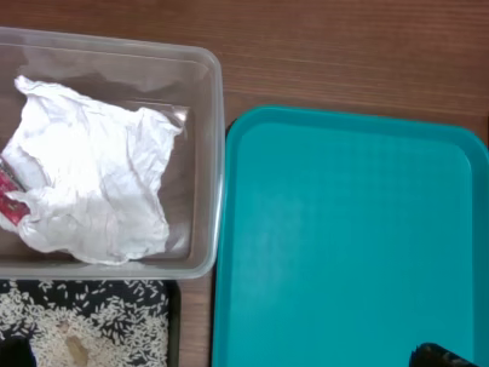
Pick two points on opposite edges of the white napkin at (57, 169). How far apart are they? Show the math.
Physical span ≈ 14.7 cm
Edges: (3, 156), (156, 193)
Span in the image = √((156 − 3)² + (193 − 156)²) = 157 px
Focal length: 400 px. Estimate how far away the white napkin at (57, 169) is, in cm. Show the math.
Depth = focal length × physical span / span in the image = 400 × 14.7 / 157 = 37.5 cm
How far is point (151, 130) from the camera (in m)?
0.391
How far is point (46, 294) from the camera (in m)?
0.370
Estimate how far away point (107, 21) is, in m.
0.410
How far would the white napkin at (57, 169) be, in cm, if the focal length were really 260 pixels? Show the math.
Depth = focal length × physical span / span in the image = 260 × 14.7 / 157 = 24.3 cm
